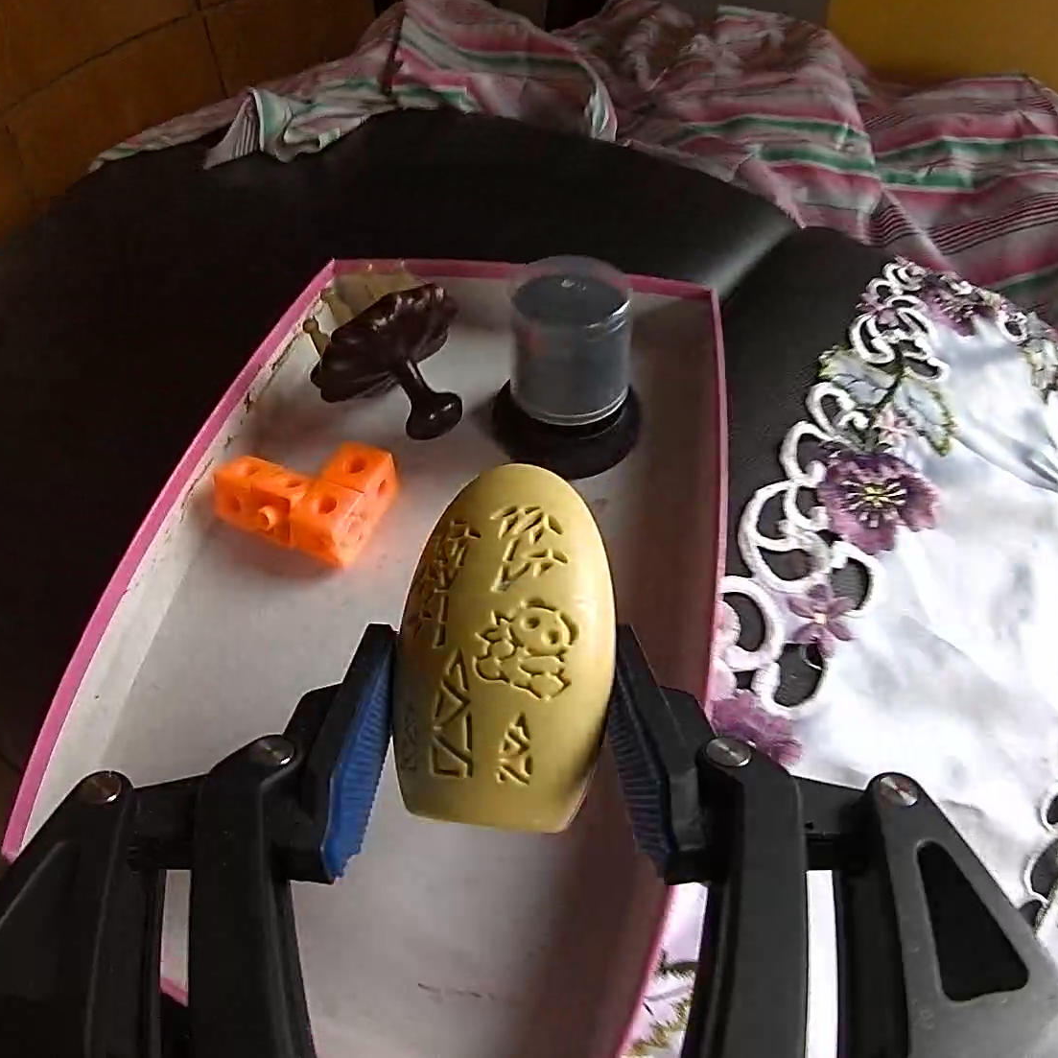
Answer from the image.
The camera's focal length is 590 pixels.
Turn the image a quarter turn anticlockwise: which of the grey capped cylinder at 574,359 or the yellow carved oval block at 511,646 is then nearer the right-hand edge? the yellow carved oval block
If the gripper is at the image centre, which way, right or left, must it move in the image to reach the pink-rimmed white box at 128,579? left
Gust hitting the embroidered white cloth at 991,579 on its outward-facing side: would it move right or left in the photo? left
